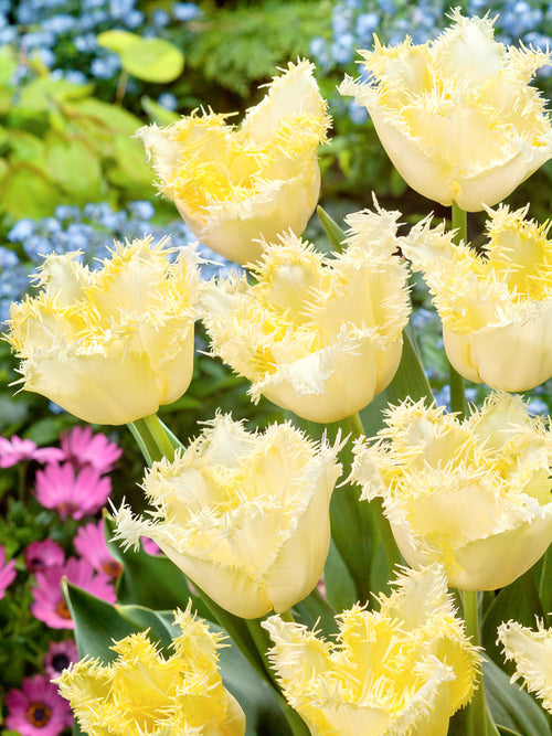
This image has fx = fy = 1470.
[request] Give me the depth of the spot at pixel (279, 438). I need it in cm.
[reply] 46.6 cm
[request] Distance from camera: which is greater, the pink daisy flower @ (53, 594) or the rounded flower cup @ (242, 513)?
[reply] The pink daisy flower
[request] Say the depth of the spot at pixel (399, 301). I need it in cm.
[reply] 48.6 cm
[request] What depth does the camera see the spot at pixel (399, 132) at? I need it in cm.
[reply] 51.6 cm
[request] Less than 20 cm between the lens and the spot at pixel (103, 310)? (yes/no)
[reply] No
